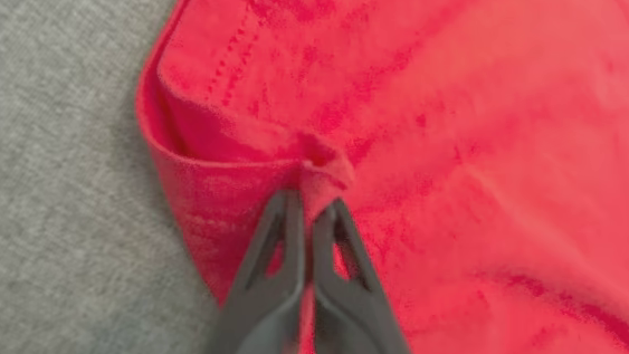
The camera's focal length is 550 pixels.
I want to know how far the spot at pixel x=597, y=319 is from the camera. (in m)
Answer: The spot at pixel x=597, y=319 sits about 0.180 meters away.
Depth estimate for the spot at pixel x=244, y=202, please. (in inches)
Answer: Around 4.0 inches.
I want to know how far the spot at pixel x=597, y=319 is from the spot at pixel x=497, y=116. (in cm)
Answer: The distance is about 7.6 centimeters.
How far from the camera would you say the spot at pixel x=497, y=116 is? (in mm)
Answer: Approximately 167 millimeters.
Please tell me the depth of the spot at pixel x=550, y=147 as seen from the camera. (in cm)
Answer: 18.9 centimeters from the camera.
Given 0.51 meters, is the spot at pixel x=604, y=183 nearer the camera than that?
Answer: yes
